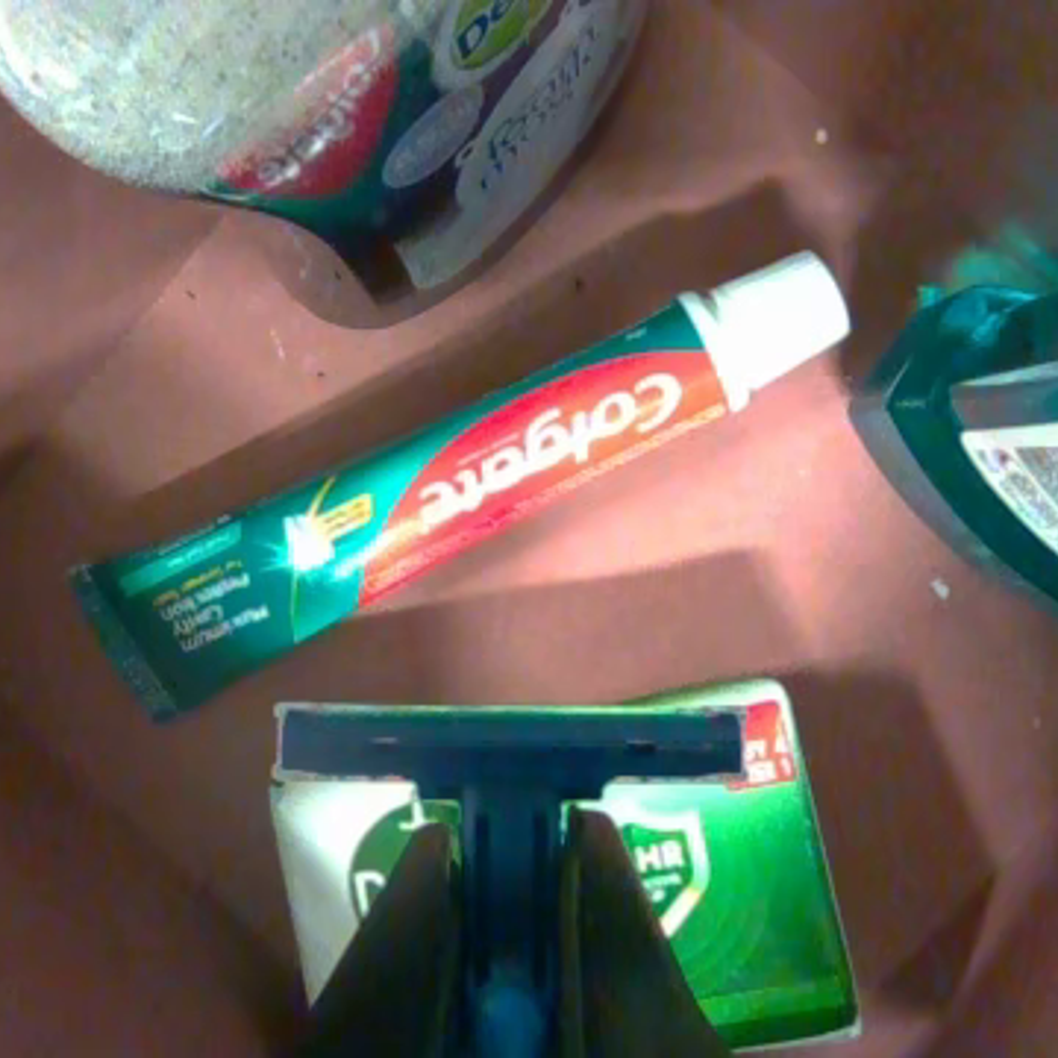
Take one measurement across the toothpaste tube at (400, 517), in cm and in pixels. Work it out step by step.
Actual span ≈ 14.6 cm
Opposite edges: (106, 650), (845, 318)
Apparent span = sqrt((845 - 106)^2 + (650 - 318)^2) = 810 px
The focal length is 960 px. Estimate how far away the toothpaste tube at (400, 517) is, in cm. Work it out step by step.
Distance from the camera = focal length * actual span / apparent span = 960 * 14.6 / 810 = 17.3 cm
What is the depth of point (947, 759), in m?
0.17
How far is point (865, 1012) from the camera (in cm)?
17.6
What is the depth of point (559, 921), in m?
0.08
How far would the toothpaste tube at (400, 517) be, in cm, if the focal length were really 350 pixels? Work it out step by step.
Distance from the camera = focal length * actual span / apparent span = 350 * 14.6 / 810 = 6.3 cm
